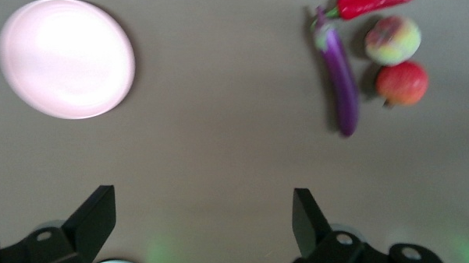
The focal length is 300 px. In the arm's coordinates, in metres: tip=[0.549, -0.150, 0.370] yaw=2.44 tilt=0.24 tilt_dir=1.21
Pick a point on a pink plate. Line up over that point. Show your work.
Pink plate: at (67, 56)
Going straight down, the gripper lands at: (198, 60)
Offset right in the picture ≈ -0.212 m
Offset up in the picture ≈ 0.019 m
Picture right, in the arm's axes = (cos(yaw), sin(yaw)) = (cos(2.44), sin(2.44)) = (-0.764, 0.645)
Picture up, in the arm's axes = (-sin(yaw), cos(yaw)) = (-0.645, -0.764)
Move = offset right × picture right + offset up × picture up = -0.212 × (-0.764, 0.645) + 0.019 × (-0.645, -0.764) = (0.150, -0.151) m
Target = tip + move = (0.549, -0.150) + (0.150, -0.151) = (0.699, -0.301) m
Distance to move = √(0.150² + (-0.151)²) = 0.213 m
Lined up already (within 0.02 m)? 0.213 ≥ 0.02, so no
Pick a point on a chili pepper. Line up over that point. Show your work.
Chili pepper: at (353, 4)
Going straight down, the gripper lands at: (198, 60)
Offset right in the picture ≈ 0.249 m
Offset up in the picture ≈ 0.090 m
Picture right, in the arm's axes = (cos(yaw), sin(yaw)) = (cos(2.44), sin(2.44)) = (-0.764, 0.645)
Picture up, in the arm's axes = (-sin(yaw), cos(yaw)) = (-0.645, -0.764)
Move = offset right × picture right + offset up × picture up = 0.249 × (-0.764, 0.645) + 0.090 × (-0.645, -0.764) = (-0.248, 0.092) m
Target = tip + move = (0.549, -0.150) + (-0.248, 0.092) = (0.301, -0.058) m
Distance to move = √((-0.248)² + 0.092²) = 0.265 m
Lined up already (within 0.02 m)? 0.265 ≥ 0.02, so no
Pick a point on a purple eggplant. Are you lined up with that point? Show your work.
Purple eggplant: at (327, 41)
Going straight down, the gripper lands at: (198, 60)
Offset right in the picture ≈ 0.208 m
Offset up in the picture ≈ 0.032 m
Picture right, in the arm's axes = (cos(yaw), sin(yaw)) = (cos(2.44), sin(2.44)) = (-0.764, 0.645)
Picture up, in the arm's axes = (-sin(yaw), cos(yaw)) = (-0.645, -0.764)
Move = offset right × picture right + offset up × picture up = 0.208 × (-0.764, 0.645) + 0.032 × (-0.645, -0.764) = (-0.180, 0.110) m
Target = tip + move = (0.549, -0.150) + (-0.180, 0.110) = (0.369, -0.040) m
Distance to move = √((-0.180)² + 0.110²) = 0.211 m
Lined up (within 0.02 m)? 0.211 ≥ 0.02, so no
